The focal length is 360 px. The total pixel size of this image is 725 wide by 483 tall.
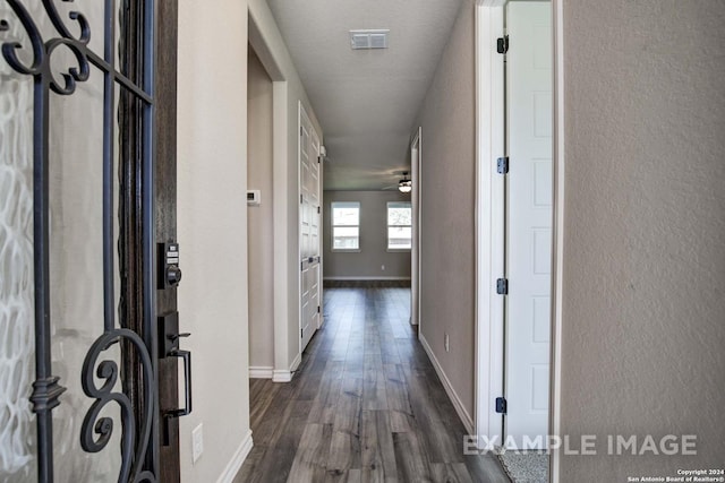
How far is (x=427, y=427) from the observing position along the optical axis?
2156 mm

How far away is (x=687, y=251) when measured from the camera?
68 cm

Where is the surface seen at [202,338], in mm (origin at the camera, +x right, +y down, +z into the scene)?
(-616, 374, 1386)

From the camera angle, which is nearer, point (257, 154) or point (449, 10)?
point (449, 10)

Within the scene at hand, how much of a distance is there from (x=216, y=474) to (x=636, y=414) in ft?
5.05

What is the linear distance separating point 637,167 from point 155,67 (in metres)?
1.14

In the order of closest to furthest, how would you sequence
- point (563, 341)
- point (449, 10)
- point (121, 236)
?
point (121, 236) → point (563, 341) → point (449, 10)

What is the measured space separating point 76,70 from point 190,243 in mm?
721

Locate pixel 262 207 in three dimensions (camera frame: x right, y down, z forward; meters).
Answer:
(-0.80, -0.27, 2.89)

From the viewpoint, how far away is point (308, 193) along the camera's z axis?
3805 mm

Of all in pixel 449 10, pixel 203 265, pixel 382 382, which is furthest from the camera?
pixel 382 382

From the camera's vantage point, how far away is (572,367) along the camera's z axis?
3.46ft

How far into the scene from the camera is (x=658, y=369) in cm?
75

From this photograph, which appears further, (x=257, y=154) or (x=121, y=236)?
(x=257, y=154)

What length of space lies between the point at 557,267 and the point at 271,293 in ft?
7.35

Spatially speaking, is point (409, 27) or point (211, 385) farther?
point (409, 27)

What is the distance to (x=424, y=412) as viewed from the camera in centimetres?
235

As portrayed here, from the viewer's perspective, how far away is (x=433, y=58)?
293 cm

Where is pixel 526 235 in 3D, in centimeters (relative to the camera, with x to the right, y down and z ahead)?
(85, -3, 186)

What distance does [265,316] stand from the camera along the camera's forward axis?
9.46ft

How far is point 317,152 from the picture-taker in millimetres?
4395

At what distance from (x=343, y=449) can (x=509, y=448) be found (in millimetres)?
868

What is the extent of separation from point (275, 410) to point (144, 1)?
228 cm
